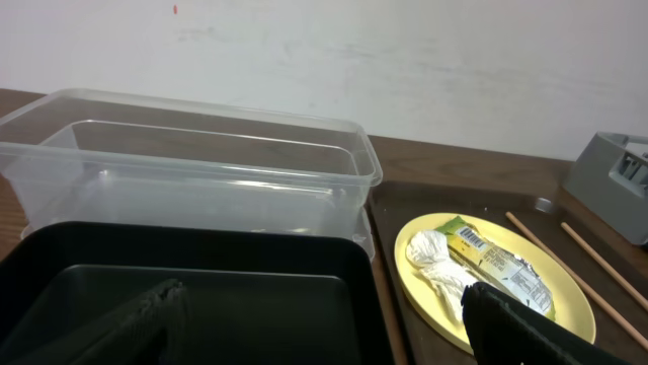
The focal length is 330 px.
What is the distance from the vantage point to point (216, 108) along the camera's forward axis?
36.7cm

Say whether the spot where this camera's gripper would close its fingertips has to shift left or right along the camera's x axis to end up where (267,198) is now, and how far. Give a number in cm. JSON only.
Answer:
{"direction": "left", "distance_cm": 5.0}

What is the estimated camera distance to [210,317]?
0.253 m

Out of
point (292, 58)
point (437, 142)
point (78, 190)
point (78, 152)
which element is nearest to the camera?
point (78, 152)

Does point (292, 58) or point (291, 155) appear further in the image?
point (292, 58)

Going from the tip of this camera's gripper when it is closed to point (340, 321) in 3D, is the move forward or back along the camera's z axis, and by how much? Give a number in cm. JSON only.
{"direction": "forward", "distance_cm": 17.3}

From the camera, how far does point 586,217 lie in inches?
19.19

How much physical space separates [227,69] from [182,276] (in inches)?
14.89

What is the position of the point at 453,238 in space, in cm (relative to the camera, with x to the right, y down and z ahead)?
(13.4, 5.8, 34.7)

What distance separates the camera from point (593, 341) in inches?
10.82

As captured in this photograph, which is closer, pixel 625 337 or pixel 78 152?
pixel 78 152

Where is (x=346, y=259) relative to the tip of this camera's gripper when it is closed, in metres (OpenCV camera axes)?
(0.019, 0.034, 0.202)

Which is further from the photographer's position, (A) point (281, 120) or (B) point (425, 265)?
(A) point (281, 120)

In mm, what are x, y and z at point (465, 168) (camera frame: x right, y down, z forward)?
(236, -26, 559)

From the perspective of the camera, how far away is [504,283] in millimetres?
308

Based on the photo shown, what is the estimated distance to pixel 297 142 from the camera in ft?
1.271

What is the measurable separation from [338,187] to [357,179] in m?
0.018

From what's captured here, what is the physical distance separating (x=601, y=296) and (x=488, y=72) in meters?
0.388

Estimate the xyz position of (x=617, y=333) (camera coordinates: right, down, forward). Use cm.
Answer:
(27.1, 13.9, 30.4)

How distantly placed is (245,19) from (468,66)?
1.241 ft

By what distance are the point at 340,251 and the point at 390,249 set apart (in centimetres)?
7.7

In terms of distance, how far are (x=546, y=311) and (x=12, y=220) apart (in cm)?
50.2

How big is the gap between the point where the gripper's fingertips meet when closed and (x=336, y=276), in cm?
21.7

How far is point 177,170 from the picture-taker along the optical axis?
25.8 cm

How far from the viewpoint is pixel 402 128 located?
61.7 centimetres

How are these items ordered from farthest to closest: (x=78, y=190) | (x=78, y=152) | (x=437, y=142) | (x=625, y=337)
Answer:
1. (x=437, y=142)
2. (x=625, y=337)
3. (x=78, y=190)
4. (x=78, y=152)

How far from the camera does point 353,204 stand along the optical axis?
11.70 inches
